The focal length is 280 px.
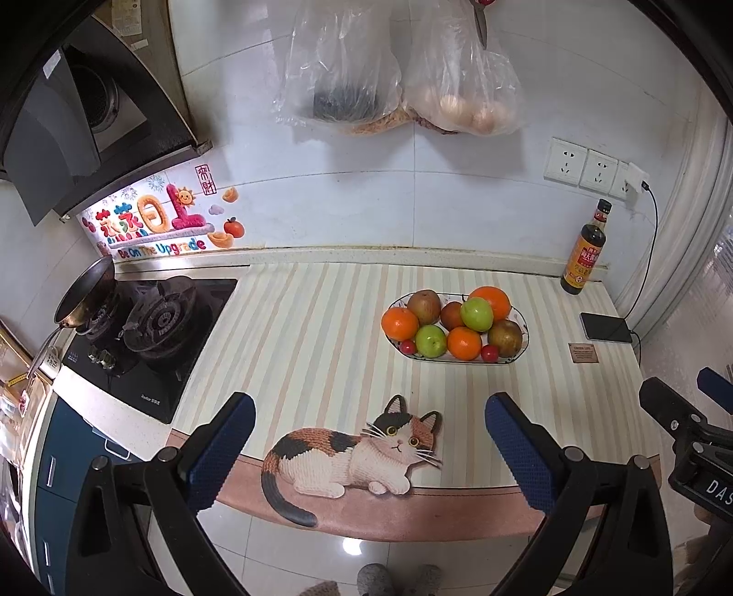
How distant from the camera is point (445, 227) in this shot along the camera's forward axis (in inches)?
22.64

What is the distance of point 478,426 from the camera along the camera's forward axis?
0.400 metres

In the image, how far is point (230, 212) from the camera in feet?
1.975

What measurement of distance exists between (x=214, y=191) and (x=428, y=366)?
2.015 feet

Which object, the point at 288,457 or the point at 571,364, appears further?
the point at 571,364

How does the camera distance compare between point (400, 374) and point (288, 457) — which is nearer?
point (288, 457)

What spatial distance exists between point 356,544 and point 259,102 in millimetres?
780

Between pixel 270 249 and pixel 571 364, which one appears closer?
pixel 571 364

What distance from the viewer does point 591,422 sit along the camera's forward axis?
0.362 meters

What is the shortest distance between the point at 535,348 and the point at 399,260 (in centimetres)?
36.3

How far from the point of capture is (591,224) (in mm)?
448

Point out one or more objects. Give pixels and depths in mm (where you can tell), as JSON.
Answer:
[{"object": "gas stove", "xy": [151, 321], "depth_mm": 572}, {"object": "oval fruit plate", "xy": [522, 321]}, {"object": "pan", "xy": [87, 294]}]

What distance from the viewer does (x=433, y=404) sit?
0.435 meters

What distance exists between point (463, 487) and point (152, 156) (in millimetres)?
823

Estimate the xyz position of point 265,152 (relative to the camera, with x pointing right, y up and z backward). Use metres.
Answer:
(-0.208, 0.323, -0.477)

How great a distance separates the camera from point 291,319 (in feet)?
1.891

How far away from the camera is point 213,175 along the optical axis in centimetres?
51.8

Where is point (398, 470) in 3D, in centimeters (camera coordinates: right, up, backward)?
(4.4, -23.6, -36.9)
